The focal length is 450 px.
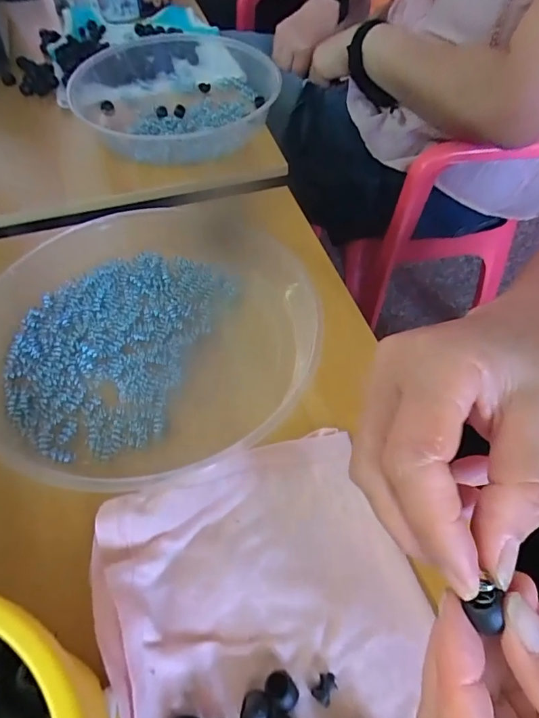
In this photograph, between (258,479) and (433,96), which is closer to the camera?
(258,479)

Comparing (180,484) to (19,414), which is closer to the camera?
(180,484)

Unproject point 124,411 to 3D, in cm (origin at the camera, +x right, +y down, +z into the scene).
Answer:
(-9.5, 3.4, 29.8)

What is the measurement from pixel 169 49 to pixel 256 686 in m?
0.665

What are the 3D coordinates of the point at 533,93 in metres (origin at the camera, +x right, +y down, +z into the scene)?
(0.282, -0.284, 0.480)

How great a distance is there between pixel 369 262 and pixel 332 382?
502mm

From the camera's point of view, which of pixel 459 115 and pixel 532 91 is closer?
pixel 532 91

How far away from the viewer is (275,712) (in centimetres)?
19.9

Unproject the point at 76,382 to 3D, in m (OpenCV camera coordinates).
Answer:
(-0.132, 0.016, 0.310)

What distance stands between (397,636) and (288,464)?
0.101 metres

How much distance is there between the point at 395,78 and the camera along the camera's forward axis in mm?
575

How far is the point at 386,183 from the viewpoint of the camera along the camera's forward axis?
2.045ft

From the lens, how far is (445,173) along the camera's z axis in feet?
2.013

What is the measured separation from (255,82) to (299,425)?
18.71 inches

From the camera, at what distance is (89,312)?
0.347 m

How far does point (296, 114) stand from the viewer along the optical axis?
580 mm

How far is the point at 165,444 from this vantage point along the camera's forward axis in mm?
289

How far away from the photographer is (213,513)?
0.844ft

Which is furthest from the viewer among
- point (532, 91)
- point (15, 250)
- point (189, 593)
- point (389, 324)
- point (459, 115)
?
point (389, 324)

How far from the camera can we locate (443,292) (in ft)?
3.550

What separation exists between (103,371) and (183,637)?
17.2 cm

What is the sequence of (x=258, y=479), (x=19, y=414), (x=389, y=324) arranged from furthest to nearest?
(x=389, y=324) → (x=19, y=414) → (x=258, y=479)

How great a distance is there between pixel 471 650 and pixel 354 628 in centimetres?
9.8
